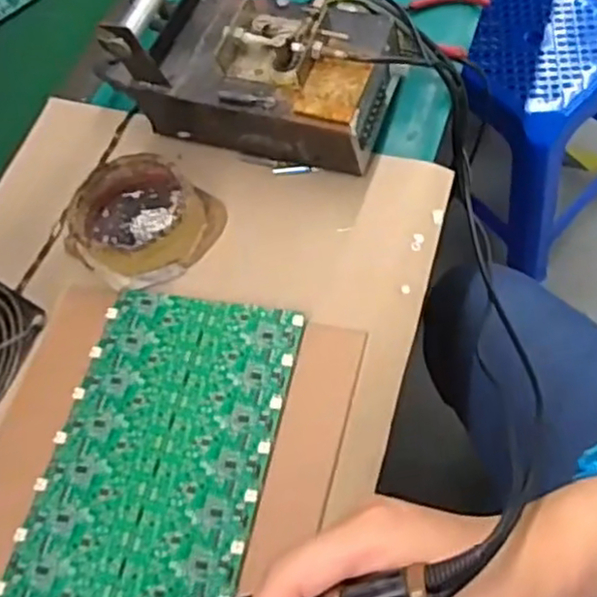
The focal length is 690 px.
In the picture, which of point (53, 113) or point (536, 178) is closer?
point (53, 113)

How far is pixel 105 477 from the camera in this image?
1.637 feet

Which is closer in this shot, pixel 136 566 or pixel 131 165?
pixel 136 566

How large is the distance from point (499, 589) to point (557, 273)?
108.1 centimetres

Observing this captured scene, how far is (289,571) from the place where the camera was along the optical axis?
32.5 cm

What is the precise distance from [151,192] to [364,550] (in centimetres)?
34.8

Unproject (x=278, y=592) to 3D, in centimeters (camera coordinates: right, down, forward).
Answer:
(-0.3, 11.9, 32.2)

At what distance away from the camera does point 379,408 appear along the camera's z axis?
0.486 metres

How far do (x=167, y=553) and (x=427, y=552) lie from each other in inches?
7.82

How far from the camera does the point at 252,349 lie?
1.648 ft

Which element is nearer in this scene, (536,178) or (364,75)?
(364,75)

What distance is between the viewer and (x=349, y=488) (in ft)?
1.544

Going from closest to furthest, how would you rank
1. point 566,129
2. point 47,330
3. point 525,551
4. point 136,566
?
point 525,551
point 136,566
point 47,330
point 566,129

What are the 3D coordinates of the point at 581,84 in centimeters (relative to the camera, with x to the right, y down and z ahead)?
(40.4, -30.4, 89.9)

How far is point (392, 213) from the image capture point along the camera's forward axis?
529 millimetres

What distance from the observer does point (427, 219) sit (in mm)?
524

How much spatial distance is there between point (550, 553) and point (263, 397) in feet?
0.703

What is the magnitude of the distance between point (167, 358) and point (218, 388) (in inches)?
1.77

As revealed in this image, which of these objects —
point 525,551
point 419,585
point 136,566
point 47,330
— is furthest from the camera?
point 47,330

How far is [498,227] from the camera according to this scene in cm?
114.5

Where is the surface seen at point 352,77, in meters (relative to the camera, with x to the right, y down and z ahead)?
(0.039, -0.163, 0.492)

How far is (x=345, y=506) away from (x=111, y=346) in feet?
0.638

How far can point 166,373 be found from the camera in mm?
514
